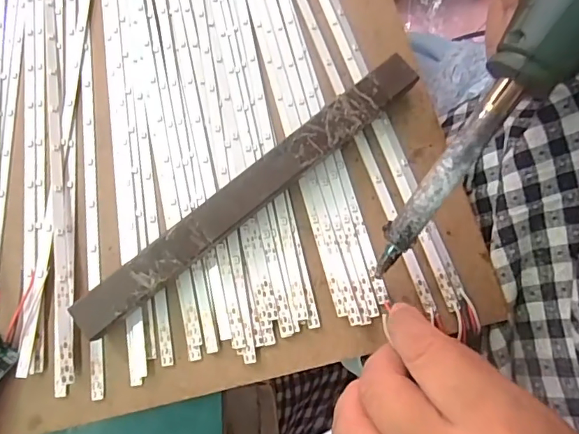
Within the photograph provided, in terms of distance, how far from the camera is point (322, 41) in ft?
0.92

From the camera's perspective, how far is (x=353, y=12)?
11.25 inches

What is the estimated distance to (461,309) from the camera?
0.25m

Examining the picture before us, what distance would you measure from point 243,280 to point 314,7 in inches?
6.82

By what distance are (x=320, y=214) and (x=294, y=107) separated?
0.217 ft

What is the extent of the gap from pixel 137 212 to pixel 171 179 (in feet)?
0.09

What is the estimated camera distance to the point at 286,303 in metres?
0.24

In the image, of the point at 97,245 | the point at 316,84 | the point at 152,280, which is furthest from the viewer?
the point at 316,84

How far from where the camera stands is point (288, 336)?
239 mm

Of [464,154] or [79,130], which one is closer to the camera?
[464,154]

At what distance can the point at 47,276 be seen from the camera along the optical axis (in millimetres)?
237

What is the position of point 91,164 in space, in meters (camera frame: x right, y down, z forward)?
(-0.114, -0.030, 0.257)

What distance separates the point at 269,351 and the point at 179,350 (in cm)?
4.6

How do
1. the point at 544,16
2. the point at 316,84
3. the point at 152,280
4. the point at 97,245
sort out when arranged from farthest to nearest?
the point at 316,84
the point at 97,245
the point at 152,280
the point at 544,16

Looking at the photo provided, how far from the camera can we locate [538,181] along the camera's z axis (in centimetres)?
25.5

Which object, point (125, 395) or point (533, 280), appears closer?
point (125, 395)

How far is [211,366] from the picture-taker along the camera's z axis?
23.6 cm

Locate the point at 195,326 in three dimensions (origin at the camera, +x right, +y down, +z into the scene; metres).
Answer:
(-0.049, 0.057, 0.237)

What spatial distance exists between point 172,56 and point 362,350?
7.83 inches

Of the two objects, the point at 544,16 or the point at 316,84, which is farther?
the point at 316,84

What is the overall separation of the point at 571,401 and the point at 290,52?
23.6 cm

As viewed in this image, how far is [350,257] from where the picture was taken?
251 millimetres

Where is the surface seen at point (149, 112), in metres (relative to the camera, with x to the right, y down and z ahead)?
(-0.082, -0.061, 0.264)
